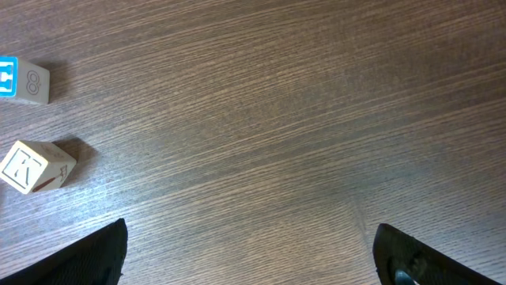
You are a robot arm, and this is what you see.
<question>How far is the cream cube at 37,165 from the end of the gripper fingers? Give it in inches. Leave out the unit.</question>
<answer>7.1</answer>
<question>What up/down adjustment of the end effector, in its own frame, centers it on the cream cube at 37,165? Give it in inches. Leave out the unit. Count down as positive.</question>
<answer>0.9</answer>
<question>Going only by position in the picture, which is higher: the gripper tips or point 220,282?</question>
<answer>the gripper tips</answer>
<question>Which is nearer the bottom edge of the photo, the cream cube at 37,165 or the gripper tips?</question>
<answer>the gripper tips</answer>
